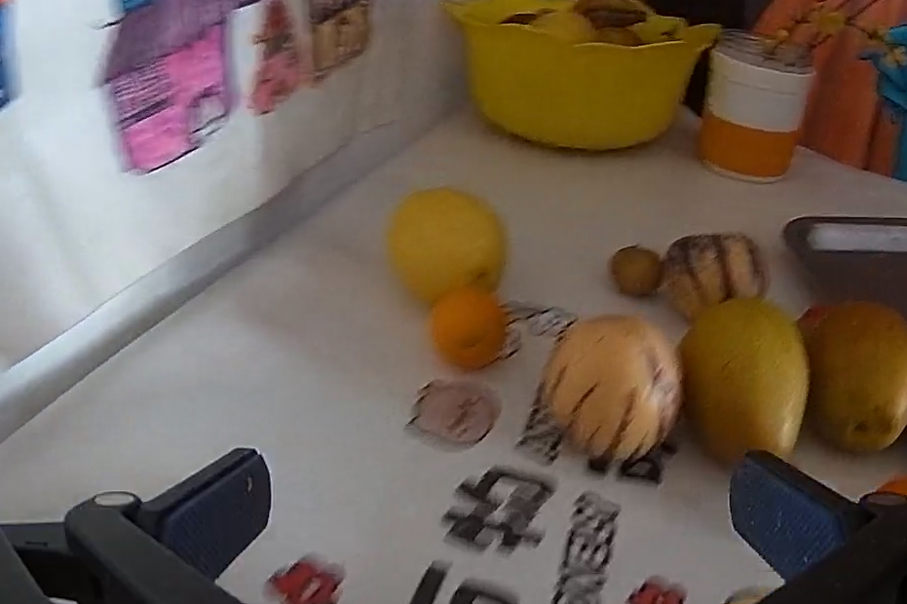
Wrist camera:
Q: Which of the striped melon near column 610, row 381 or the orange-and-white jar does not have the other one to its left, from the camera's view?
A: the striped melon
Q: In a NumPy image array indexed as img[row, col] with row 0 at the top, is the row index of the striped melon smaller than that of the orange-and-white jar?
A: no
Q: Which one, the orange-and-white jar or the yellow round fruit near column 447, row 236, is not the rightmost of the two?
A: the yellow round fruit
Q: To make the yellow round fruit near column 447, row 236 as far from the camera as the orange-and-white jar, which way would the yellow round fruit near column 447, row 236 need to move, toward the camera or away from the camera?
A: away from the camera
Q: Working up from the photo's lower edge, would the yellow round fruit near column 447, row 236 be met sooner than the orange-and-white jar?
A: yes
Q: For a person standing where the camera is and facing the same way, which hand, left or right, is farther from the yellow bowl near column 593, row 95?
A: left
